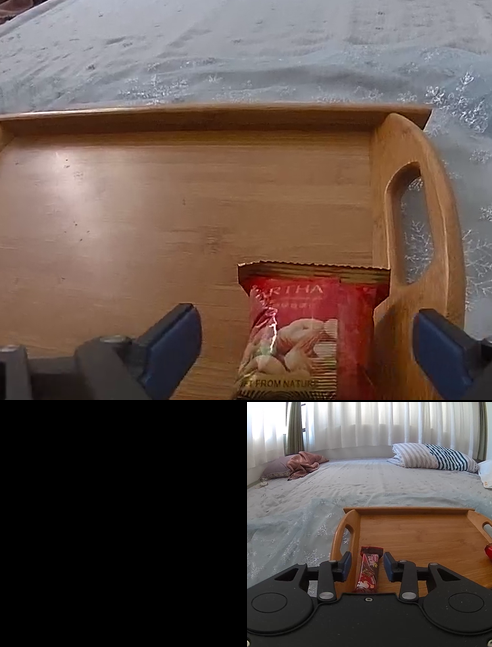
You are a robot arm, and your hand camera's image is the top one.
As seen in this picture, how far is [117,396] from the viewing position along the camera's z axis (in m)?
0.074

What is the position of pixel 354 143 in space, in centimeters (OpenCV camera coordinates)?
(7.1, -3.8, 31.9)

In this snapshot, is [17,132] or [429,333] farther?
[17,132]

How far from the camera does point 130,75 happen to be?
484mm

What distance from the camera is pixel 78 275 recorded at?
9.77 inches

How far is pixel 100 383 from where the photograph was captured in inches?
3.07

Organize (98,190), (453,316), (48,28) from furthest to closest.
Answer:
(48,28) > (98,190) > (453,316)

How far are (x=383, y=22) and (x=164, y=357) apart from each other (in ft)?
1.930

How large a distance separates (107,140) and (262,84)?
0.144m

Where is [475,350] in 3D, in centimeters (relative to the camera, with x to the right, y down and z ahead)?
(4.5, 3.0, 8.7)

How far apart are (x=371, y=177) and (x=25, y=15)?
85.0 cm

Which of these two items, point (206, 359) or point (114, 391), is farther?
point (206, 359)

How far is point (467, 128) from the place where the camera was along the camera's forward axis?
12.98 inches

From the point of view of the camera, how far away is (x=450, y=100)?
35.3cm

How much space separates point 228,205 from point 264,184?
2.8 cm

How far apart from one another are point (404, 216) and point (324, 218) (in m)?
0.043

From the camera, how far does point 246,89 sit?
0.418 metres

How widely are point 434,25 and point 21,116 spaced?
1.629 feet

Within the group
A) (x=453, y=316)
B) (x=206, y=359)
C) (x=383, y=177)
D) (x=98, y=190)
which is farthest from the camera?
(x=98, y=190)

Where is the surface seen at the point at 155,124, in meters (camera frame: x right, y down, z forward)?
(-0.068, -0.056, 0.361)

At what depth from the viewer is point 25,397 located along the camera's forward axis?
72 millimetres

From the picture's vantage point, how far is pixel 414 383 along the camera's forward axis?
0.470 feet

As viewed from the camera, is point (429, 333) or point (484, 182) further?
point (484, 182)
